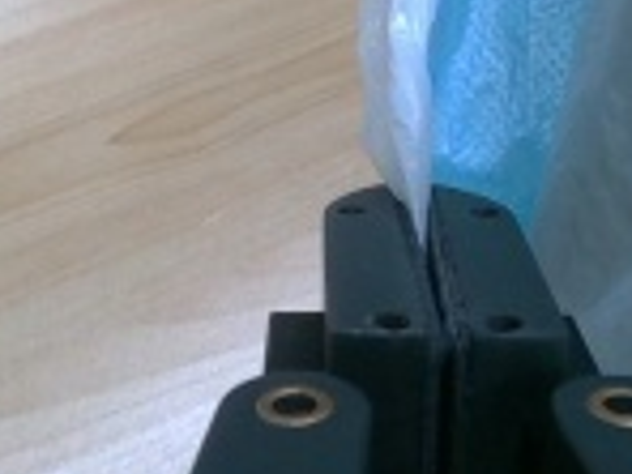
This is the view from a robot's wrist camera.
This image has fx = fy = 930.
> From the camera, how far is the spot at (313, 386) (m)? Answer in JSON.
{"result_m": 0.079}
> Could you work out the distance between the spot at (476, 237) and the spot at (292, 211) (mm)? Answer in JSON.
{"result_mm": 170}
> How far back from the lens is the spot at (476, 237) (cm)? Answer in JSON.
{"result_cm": 10.3}
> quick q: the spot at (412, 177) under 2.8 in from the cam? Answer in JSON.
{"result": false}
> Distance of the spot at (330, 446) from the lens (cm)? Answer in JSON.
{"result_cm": 7.1}
